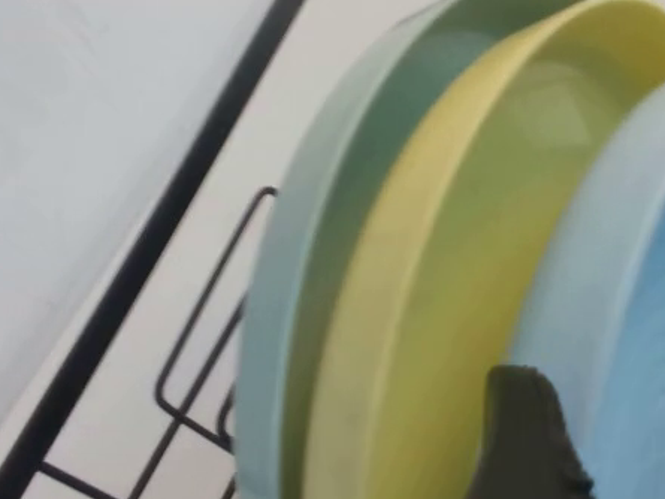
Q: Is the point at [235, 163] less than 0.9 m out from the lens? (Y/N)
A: Y
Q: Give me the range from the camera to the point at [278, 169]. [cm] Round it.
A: Close to 50 cm.
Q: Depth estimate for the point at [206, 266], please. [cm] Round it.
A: The point at [206, 266] sits about 49 cm away.
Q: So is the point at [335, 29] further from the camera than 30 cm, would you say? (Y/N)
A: Y
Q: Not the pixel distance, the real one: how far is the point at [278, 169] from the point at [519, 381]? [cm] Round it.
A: They're about 40 cm apart.
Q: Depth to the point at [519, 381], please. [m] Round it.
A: Its depth is about 0.11 m.
